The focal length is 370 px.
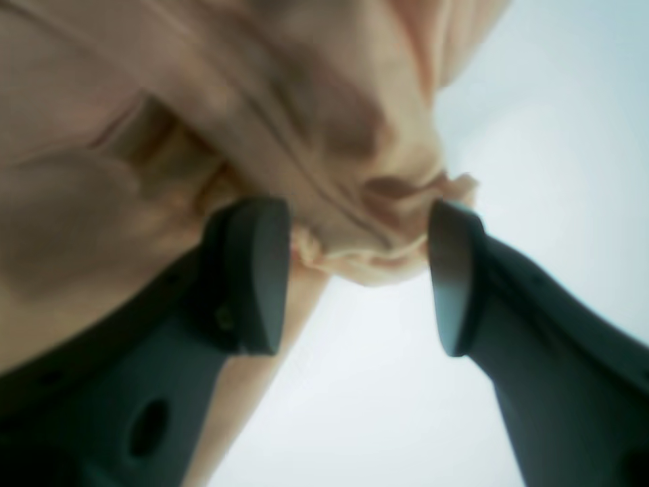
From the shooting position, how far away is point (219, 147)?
140mm

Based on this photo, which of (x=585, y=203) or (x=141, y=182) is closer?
(x=141, y=182)

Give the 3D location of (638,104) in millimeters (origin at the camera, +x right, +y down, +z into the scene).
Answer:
(273, -121, 297)

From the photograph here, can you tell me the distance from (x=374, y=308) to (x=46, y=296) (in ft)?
0.530

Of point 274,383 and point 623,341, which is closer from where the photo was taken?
point 623,341

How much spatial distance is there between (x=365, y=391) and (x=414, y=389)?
4.5 centimetres

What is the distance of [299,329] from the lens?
0.196 metres

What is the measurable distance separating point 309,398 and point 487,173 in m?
0.181

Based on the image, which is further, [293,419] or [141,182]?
[293,419]

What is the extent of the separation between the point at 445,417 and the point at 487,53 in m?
0.266

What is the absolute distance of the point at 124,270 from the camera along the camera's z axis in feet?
0.466

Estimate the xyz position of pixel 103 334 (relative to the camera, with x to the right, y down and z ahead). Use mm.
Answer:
(-38, 16, 68)

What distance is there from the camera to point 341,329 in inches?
8.78

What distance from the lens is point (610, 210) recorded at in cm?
31.2

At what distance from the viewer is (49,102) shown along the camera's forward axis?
120 millimetres

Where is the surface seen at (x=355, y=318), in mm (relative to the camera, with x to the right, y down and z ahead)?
(19, 46, 226)

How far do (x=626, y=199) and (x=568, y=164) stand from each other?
108mm

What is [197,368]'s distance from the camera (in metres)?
0.083

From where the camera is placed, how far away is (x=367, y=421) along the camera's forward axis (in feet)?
0.833

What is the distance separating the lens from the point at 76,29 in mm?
118

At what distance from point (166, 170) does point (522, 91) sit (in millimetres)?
220

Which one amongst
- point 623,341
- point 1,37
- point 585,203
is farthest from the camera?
point 585,203

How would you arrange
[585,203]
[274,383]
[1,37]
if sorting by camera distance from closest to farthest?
[1,37], [274,383], [585,203]
